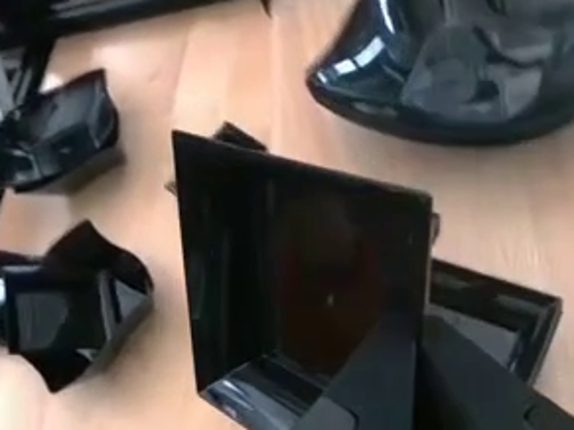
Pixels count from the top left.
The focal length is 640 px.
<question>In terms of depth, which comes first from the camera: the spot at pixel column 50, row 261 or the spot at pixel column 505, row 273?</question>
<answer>spot at pixel column 505, row 273</answer>
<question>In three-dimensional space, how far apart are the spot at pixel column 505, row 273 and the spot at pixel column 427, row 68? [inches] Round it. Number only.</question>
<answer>5</answer>
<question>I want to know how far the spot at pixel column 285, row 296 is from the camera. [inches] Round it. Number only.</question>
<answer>5</answer>
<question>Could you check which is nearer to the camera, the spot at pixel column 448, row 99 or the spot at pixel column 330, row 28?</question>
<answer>spot at pixel column 448, row 99</answer>
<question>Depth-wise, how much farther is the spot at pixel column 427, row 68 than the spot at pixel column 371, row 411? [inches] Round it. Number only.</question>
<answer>10</answer>
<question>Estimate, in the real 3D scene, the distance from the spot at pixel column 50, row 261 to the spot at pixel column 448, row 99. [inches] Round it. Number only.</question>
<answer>11</answer>
